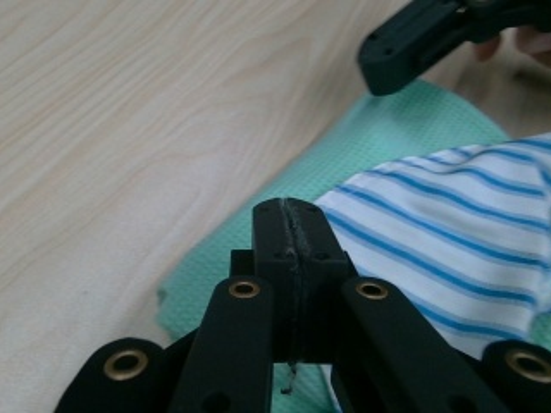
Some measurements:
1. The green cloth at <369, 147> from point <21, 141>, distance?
A string stretched from the green cloth at <369, 147> to point <21, 141> would measure 156 millimetres.
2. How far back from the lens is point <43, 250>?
In this image, the depth of point <43, 250> is roughly 138 millimetres.
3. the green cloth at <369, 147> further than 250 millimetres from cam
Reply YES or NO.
NO
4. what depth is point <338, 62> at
In this image, the depth of point <338, 62> is roughly 225 millimetres.
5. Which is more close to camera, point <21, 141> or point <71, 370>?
Of point <21, 141> and point <71, 370>, the lower depth value goes to point <71, 370>.
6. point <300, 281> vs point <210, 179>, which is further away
Of point <300, 281> and point <210, 179>, the more remote from the camera is point <210, 179>.
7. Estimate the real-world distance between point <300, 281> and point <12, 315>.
Straight-line distance, point <300, 281> to point <12, 315>: 111 millimetres.
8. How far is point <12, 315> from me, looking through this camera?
From where the picture was taken, point <12, 315> is about 125 millimetres away.
